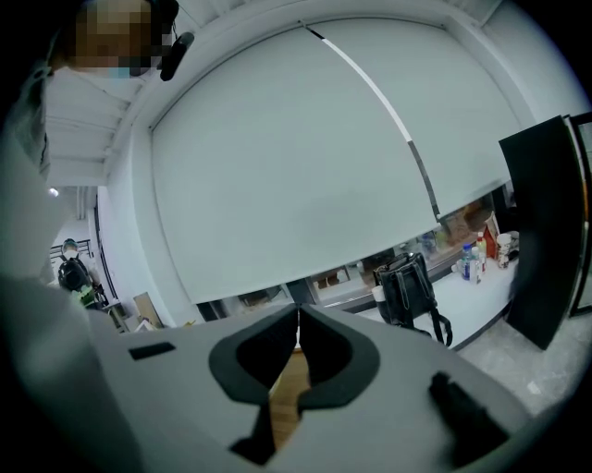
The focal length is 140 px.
Operator: Give the pixel coordinates of a black bag.
Robot: 407,288
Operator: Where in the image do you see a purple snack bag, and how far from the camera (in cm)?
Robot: There isn't a purple snack bag in this view.
